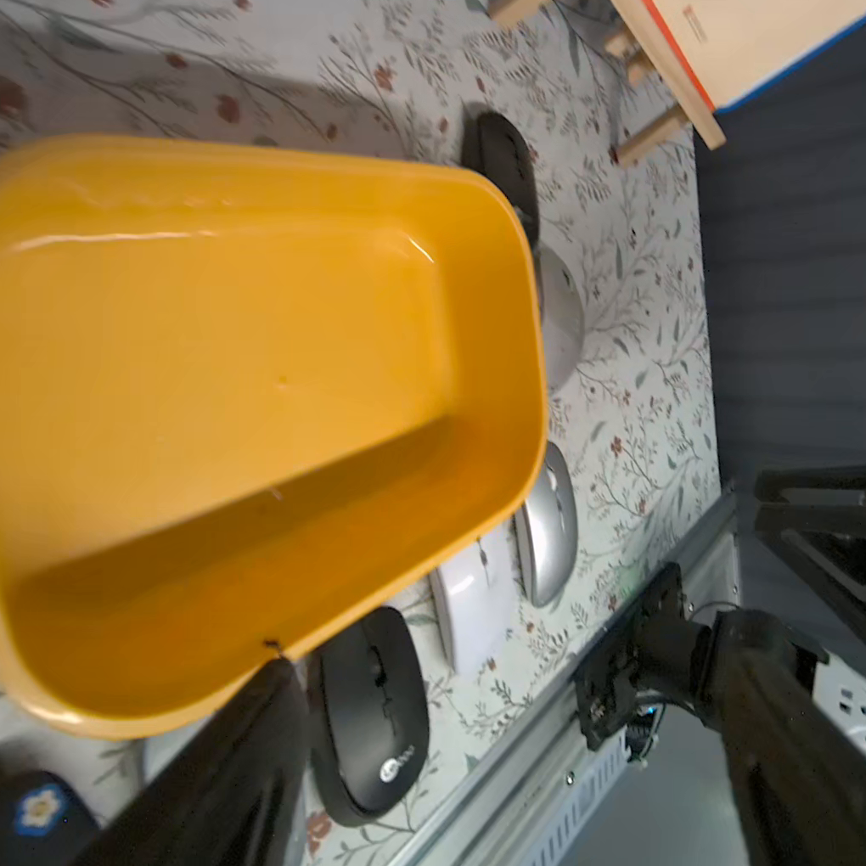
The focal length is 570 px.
Operator: tool tip to the black mouse near column 366, row 684, distance please
Use inches.
Robot: Distance from the claw tips to the black mouse near column 366, row 684 is estimated at 8 in.
Operator: Ignoring left-right and up-down, how far ahead of the fingers along the gripper's axis is the silver mouse near column 547, row 518? Use inches.
Robot: The axial distance from the jaws to the silver mouse near column 547, row 518 is 10 in.
Operator: gripper to the silver mouse near column 547, row 518: go left or go right?
Robot: Aligning the TCP with the silver mouse near column 547, row 518 requires a shift to the right.
